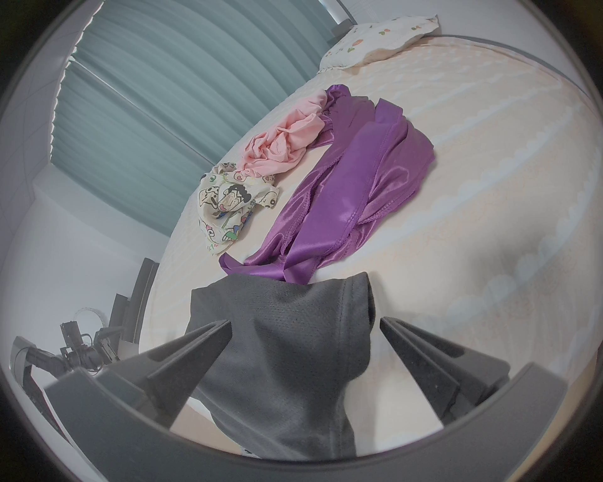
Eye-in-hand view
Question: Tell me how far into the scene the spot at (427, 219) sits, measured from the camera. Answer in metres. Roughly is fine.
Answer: Roughly 0.11 metres from the viewpoint.

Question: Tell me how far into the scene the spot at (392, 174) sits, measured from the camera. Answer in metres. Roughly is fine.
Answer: Roughly 0.12 metres from the viewpoint.

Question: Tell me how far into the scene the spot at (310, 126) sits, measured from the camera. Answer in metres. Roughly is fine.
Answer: Roughly 0.23 metres from the viewpoint.

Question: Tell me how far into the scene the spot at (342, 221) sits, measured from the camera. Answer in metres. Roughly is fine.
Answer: Roughly 0.14 metres from the viewpoint.

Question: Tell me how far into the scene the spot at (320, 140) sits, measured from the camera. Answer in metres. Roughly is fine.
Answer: Roughly 0.26 metres from the viewpoint.

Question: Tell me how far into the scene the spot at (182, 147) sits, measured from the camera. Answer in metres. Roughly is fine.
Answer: Roughly 1.27 metres from the viewpoint.

